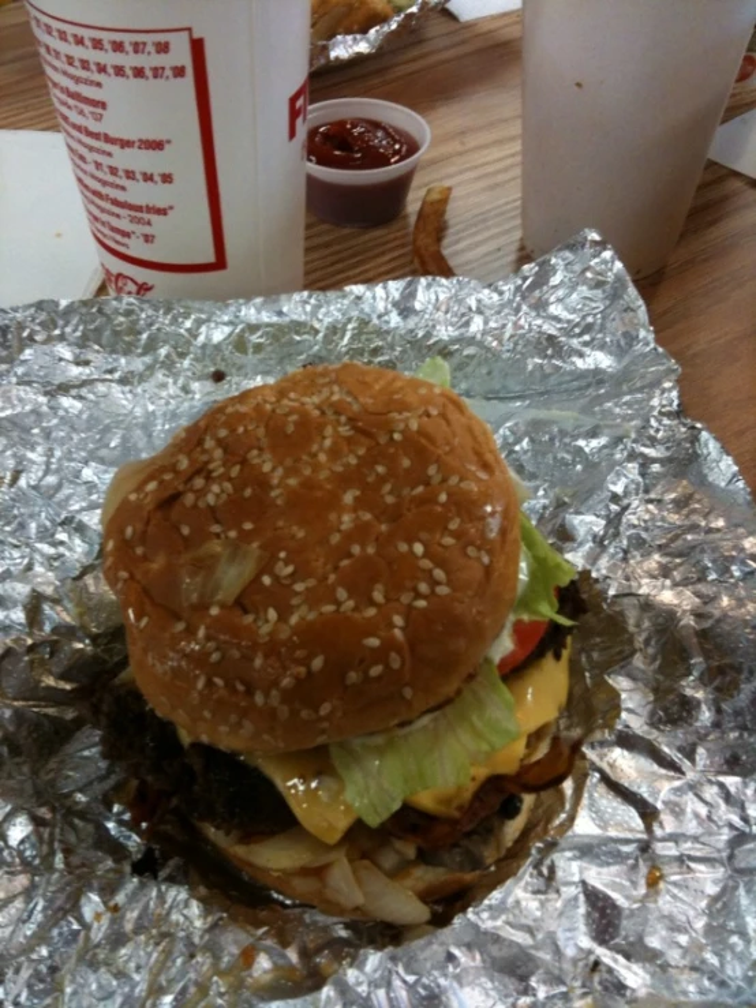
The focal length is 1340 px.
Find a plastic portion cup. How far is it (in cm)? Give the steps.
Pixel: (363, 183)
Endpoints: (343, 227), (388, 101)
Size in the image = √((388 - 343)² + (227 - 101)²) = 134 px
True size ≈ 5.2 cm
Depth = focal length · true size / size in the image = 1340 · 5.2 / 134 = 52.0 cm
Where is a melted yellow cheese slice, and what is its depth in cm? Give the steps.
Pixel: (445, 802)
Endpoints: (289, 805), (565, 701)
Size in the image = √((565 - 289)² + (805 - 701)²) = 295 px
True size ≈ 7.8 cm
Depth = focal length · true size / size in the image = 1340 · 7.8 / 295 = 35.4 cm
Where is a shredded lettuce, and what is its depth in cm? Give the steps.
Pixel: (427, 749)
Endpoints: (344, 795), (513, 700)
Size in the image = √((513 - 344)² + (795 - 700)²) = 194 px
True size ≈ 5.0 cm
Depth = focal length · true size / size in the image = 1340 · 5.0 / 194 = 34.5 cm
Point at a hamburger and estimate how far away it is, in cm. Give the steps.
Pixel: (340, 637)
Endpoints: (283, 379), (405, 924)
Size in the image = √((405 - 283)² + (924 - 379)²) = 558 px
True size ≈ 14.6 cm
Depth = focal length · true size / size in the image = 1340 · 14.6 / 558 = 35.1 cm
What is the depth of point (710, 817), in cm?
37.3
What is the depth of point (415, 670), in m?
0.334
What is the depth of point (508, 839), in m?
0.374
